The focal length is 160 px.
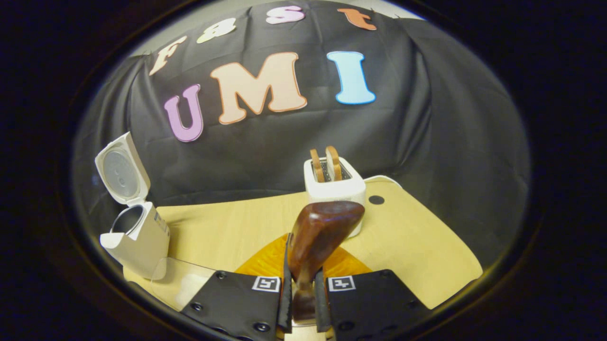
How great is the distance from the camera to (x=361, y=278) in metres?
0.064

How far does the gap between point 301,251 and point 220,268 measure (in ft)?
1.202

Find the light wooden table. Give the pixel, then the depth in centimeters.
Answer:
(417, 255), 23.6 centimeters

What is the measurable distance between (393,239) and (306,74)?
0.710 m

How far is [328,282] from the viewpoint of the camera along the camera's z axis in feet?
0.215

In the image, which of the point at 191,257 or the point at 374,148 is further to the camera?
the point at 374,148

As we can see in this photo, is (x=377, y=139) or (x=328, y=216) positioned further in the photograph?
(x=377, y=139)

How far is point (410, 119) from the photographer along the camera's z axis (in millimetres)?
549

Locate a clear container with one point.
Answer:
(182, 283)

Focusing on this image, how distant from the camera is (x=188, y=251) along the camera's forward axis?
1.019ft

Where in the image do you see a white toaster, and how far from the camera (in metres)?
(334, 189), 0.291 metres

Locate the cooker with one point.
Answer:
(137,236)

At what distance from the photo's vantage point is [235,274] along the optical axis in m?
0.066

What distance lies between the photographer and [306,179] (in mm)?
355

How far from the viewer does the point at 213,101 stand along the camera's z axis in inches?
20.37

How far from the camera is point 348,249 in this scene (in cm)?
31.1

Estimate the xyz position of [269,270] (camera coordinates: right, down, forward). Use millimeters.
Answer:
(-23, 73, 82)

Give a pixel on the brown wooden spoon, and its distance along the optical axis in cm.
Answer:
[318, 236], 6.7 cm

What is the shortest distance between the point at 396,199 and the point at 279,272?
48.9cm

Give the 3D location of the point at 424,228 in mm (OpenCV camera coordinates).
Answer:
(336, 175, 303)

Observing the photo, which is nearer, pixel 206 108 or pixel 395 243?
pixel 395 243

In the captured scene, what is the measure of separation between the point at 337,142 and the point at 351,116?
5.52 inches
